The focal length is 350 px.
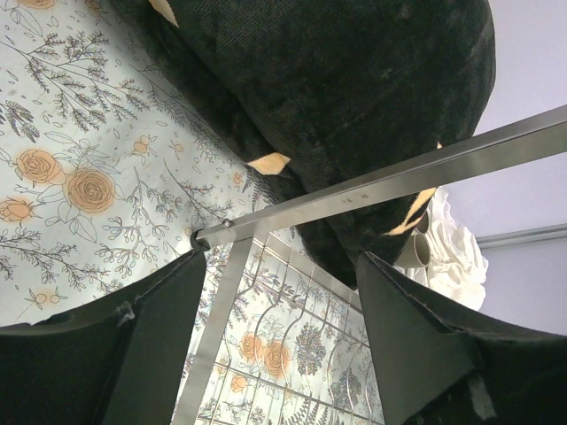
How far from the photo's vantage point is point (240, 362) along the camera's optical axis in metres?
0.36

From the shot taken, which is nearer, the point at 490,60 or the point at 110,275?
the point at 110,275

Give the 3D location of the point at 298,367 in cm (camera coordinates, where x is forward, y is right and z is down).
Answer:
(41.3, 1.5, 17.9)

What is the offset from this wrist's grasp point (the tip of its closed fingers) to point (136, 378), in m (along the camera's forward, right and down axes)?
(-0.065, -0.033, 0.021)

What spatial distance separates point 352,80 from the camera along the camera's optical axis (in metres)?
0.30

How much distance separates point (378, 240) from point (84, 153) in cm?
31.6

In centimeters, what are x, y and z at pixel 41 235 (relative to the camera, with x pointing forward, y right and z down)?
(25.5, -18.3, 1.3)

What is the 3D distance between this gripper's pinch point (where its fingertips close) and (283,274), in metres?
0.28

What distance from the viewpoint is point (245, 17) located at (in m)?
0.27

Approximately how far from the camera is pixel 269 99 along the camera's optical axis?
31.7 cm

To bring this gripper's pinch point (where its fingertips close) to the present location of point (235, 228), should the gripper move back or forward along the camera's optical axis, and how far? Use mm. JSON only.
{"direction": "forward", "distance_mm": 151}

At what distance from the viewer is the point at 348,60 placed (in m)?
0.29

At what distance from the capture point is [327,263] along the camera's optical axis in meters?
0.47

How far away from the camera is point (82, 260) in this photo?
27.2cm

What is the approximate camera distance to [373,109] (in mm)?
312

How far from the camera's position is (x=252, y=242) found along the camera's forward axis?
1.326 feet

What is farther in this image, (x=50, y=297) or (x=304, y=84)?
(x=304, y=84)

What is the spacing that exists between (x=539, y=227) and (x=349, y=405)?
771 millimetres

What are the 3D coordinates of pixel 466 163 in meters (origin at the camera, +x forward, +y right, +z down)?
(0.167, 0.088, -0.027)

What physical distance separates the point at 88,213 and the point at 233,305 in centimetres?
16.7

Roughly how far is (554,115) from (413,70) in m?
0.19

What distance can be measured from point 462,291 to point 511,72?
0.42 meters

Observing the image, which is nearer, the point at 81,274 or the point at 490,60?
the point at 81,274

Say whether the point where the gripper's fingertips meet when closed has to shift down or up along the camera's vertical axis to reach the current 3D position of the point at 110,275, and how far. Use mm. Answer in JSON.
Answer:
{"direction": "down", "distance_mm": 29}

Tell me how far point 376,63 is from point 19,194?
299 millimetres

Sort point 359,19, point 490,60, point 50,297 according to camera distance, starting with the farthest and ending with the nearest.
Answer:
point 490,60, point 359,19, point 50,297

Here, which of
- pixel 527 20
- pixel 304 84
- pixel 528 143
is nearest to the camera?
pixel 528 143
